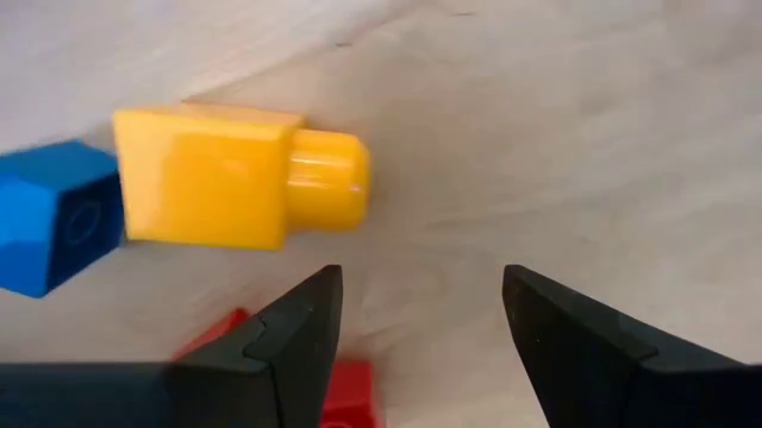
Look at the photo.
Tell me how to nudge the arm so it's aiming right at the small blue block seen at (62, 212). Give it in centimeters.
9.2 centimetres to the left / 2.4 centimetres up
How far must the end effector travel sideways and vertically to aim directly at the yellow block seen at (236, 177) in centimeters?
4.6 centimetres to the left / 3.3 centimetres up
